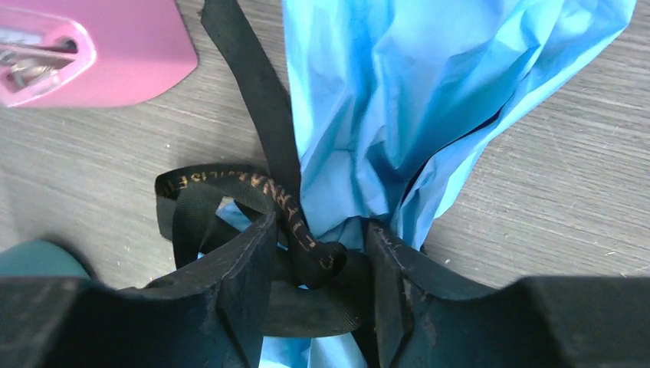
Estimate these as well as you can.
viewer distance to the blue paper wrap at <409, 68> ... 10.8 cm
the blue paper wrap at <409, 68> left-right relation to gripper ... right
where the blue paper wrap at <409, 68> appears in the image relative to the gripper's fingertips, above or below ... above
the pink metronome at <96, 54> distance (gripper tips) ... 13.1 cm
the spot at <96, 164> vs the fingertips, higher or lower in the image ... higher
